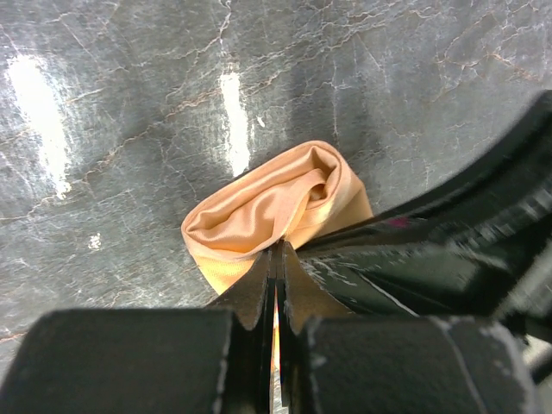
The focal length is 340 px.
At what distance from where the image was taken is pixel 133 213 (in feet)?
0.457

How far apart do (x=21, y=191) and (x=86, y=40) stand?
5.8cm

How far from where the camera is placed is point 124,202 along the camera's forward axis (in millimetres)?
136

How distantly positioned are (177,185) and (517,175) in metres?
0.120

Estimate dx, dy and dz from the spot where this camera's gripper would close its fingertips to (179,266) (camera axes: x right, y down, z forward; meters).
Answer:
(-0.046, 0.009, 0.009)

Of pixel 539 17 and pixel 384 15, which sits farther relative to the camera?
pixel 539 17

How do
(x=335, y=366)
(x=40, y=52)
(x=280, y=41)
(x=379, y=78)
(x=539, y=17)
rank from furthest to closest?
(x=539, y=17)
(x=379, y=78)
(x=280, y=41)
(x=40, y=52)
(x=335, y=366)

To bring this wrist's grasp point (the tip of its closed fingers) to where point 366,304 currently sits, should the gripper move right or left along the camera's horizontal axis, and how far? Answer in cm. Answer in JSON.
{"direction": "right", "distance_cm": 3.8}

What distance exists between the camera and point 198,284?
0.166 metres

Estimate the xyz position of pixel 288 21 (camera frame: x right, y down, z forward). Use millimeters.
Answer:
(3, -73, 131)

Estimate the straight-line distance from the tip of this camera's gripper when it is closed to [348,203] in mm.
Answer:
38

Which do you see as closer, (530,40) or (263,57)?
(263,57)

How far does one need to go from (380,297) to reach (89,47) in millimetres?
139

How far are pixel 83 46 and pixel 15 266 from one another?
0.288ft

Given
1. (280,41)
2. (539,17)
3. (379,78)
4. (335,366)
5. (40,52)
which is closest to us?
(335,366)

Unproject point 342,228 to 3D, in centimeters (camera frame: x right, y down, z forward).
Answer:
(2.8, 0.9, 15.4)

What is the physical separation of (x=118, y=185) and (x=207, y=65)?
0.190 ft

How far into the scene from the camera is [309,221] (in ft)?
0.481

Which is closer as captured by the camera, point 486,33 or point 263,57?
point 263,57

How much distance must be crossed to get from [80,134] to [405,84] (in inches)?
5.63

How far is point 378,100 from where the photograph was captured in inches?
6.35

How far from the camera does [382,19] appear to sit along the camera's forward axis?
14.5 cm

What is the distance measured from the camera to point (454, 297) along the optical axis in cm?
11.9

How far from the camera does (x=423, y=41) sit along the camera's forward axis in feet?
0.516

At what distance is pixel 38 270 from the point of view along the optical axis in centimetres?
13.4

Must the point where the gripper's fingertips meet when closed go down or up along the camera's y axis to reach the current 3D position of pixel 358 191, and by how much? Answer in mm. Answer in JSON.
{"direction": "up", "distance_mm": 26}

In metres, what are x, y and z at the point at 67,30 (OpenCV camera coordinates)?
(-0.068, -0.057, 0.107)
